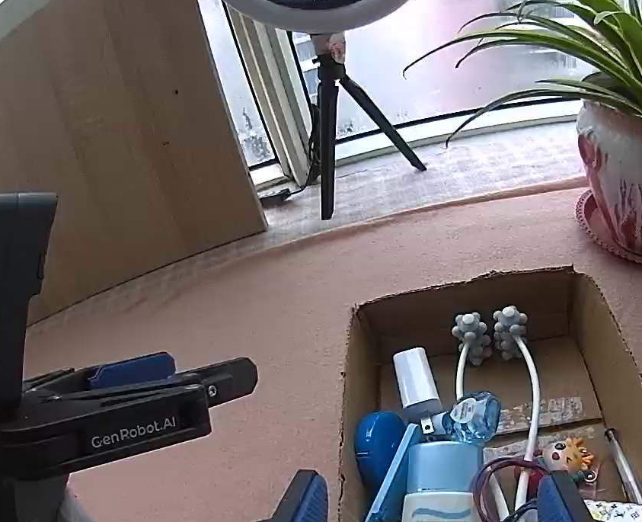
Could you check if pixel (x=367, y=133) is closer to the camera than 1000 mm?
Yep
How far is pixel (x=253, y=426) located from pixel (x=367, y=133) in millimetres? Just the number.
490
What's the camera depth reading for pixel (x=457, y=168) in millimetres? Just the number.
592
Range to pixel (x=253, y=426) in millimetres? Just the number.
362
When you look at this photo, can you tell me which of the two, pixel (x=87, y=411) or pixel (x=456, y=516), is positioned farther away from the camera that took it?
pixel (x=456, y=516)
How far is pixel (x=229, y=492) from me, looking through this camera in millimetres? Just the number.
320
